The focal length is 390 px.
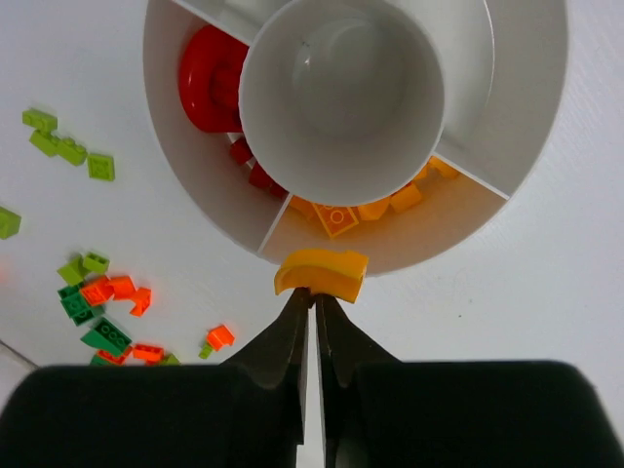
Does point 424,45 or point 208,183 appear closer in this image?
point 424,45

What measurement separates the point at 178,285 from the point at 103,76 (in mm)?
151

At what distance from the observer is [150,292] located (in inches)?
11.85

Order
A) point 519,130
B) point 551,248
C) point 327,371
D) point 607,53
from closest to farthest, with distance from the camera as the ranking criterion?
point 327,371, point 519,130, point 607,53, point 551,248

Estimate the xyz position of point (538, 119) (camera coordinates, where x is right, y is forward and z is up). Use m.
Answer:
(0.079, 0.138, 0.043)

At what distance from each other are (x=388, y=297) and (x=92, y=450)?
26.4 cm

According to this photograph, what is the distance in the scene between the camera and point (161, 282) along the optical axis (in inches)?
11.61

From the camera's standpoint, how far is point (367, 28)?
0.598 feet

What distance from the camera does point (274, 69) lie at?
0.130m

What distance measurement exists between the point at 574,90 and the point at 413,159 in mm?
153

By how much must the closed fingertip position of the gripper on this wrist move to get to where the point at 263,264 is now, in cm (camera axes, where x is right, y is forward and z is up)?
(-3.7, 13.0, 0.3)

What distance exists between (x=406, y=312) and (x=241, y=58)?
0.206 meters

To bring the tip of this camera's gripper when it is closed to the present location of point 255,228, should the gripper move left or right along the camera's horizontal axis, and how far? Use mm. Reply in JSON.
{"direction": "left", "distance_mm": 26}

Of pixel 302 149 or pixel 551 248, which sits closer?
pixel 302 149

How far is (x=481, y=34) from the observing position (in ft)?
0.606

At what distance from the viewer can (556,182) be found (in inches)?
9.18

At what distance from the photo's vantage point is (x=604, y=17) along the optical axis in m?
0.193

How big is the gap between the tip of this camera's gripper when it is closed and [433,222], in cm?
6.5

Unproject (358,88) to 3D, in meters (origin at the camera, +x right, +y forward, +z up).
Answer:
(0.020, 0.194, 0.076)

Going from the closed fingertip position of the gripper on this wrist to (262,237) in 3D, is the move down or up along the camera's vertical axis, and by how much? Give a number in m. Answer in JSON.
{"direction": "up", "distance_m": 0.022}

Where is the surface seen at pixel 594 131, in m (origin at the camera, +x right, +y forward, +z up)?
(0.158, 0.218, 0.062)

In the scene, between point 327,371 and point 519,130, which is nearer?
point 327,371

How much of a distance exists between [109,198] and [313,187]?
0.652ft

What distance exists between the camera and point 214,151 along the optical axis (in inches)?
7.37

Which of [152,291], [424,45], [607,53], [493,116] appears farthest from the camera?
[152,291]

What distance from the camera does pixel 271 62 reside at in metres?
0.123

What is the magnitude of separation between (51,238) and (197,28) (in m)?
0.215
